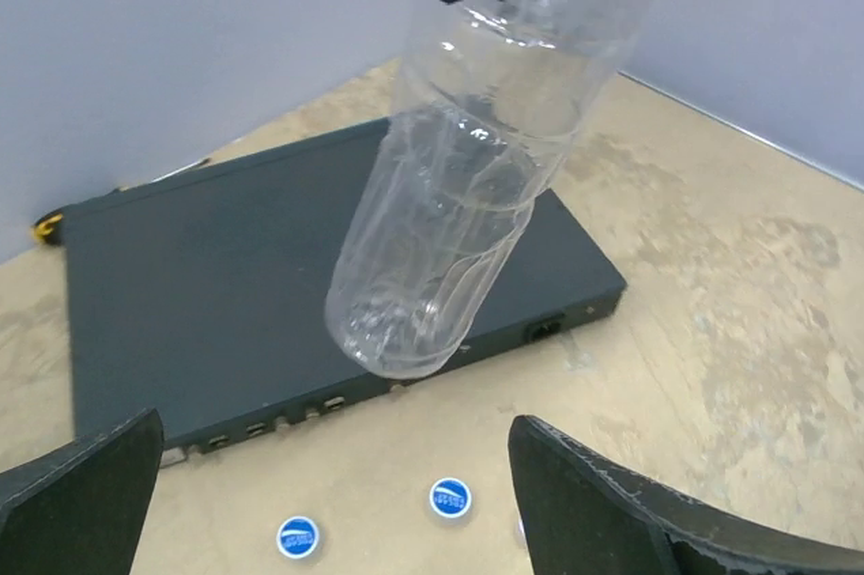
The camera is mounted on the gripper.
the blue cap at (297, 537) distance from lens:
16 inches
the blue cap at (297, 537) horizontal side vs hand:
left
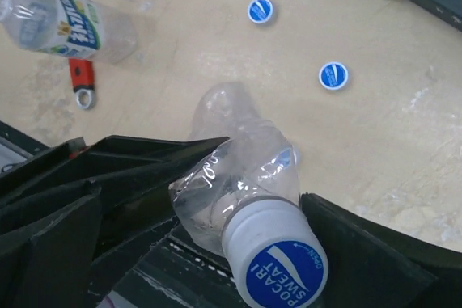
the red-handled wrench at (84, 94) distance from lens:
20 inches
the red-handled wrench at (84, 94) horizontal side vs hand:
left
